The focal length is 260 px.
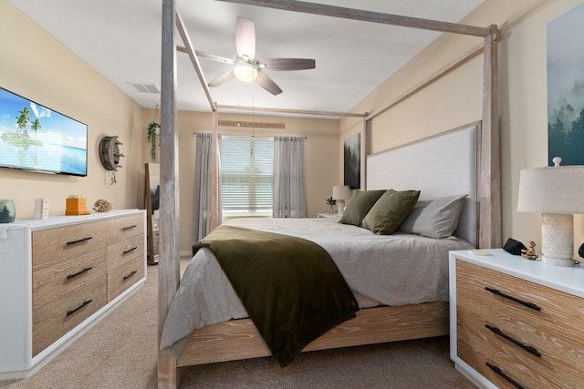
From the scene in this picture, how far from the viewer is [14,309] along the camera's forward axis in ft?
5.13

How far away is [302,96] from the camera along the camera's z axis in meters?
3.89

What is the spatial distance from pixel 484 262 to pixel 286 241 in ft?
3.66

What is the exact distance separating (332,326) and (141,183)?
4129 millimetres

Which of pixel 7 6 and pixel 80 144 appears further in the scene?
pixel 80 144

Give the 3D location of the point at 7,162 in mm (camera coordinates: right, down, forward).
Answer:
(-2117, -238, 1936)

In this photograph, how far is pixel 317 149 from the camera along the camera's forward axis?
197 inches

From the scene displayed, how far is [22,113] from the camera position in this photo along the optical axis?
2.04 m

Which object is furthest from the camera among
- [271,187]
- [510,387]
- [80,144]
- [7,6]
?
[271,187]

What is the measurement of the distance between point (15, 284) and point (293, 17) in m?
2.71

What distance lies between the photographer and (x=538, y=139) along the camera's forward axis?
162 cm

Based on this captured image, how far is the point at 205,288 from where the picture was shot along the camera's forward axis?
1.44m

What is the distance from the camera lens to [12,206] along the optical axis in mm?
1767

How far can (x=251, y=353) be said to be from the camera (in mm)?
1490

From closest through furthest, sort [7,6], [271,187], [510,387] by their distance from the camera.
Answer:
1. [510,387]
2. [7,6]
3. [271,187]

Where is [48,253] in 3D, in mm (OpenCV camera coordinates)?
(-1653, 403, 1767)

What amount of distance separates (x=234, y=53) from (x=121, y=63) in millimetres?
1332

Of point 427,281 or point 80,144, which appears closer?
point 427,281

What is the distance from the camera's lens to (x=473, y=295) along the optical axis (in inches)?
58.8

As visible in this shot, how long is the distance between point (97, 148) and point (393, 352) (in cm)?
379

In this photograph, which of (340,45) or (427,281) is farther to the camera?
(340,45)

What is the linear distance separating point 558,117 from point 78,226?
3381 mm

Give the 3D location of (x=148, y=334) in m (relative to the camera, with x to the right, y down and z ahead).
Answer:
(-1.12, 1.10, 2.03)
